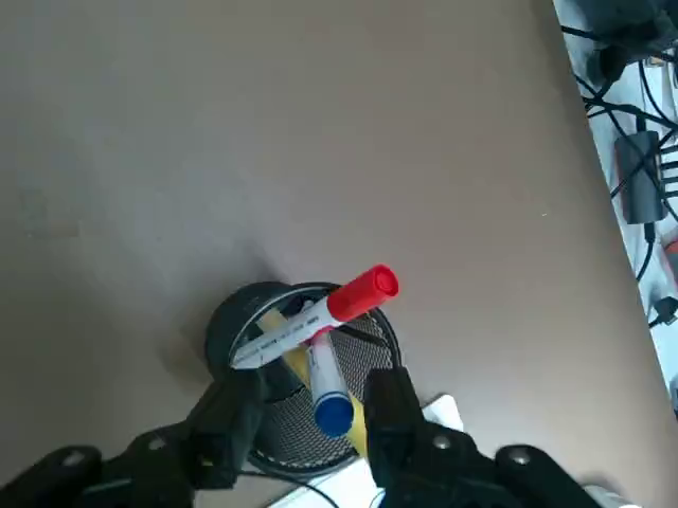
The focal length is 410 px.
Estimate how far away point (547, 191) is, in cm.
38.6
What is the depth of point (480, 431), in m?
0.35
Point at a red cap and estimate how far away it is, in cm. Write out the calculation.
Position in the image: (375, 286)
Opposite edges: (329, 312), (395, 275)
Size in pixels = √((395 − 329)² + (312 − 275)²) = 76 px
Real size ≈ 3.3 cm
Depth = focal length × real size / size in pixels = 410 × 3.3 / 76 = 17.8 cm
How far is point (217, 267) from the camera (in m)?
0.26
